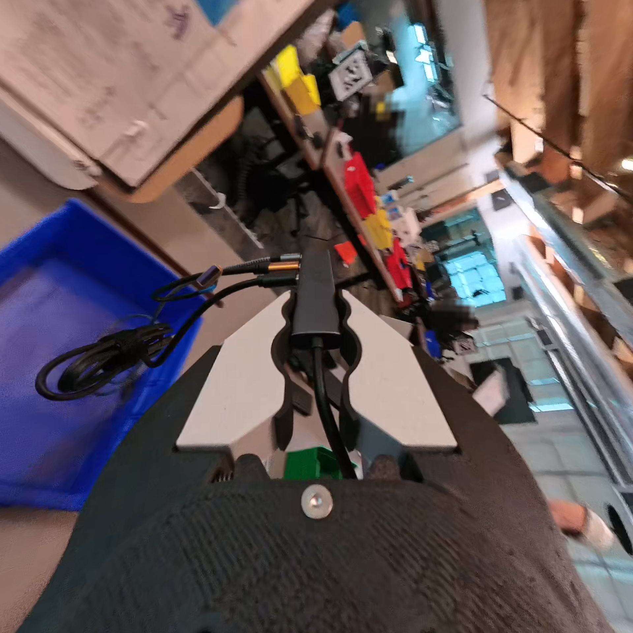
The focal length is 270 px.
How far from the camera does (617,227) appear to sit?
389.9 centimetres

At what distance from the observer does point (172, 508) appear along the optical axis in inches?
1.92

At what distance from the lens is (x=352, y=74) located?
1980 mm

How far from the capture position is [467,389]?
3.292m

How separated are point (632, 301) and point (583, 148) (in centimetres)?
215.7

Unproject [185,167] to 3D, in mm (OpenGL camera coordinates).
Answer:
(-191, 217, -387)

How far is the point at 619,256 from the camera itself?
368.3 centimetres

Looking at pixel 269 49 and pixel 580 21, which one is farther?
pixel 580 21

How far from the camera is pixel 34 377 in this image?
32.1 cm

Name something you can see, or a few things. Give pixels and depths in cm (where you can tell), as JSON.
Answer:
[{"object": "dark grey USB hub", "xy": [315, 291], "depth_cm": 13.4}, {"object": "coiled black cable", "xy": [103, 359]}, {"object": "blue bin", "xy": [51, 342], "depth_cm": 34.3}]

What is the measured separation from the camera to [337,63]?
200.0 centimetres

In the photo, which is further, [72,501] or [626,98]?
[626,98]

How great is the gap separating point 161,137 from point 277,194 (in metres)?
1.853

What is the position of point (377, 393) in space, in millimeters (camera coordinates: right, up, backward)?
(17, -22, -76)

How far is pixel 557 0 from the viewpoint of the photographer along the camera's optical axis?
3.322 m

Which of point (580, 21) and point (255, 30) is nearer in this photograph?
point (255, 30)

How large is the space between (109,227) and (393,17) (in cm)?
704.7

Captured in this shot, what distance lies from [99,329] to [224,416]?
1.435ft
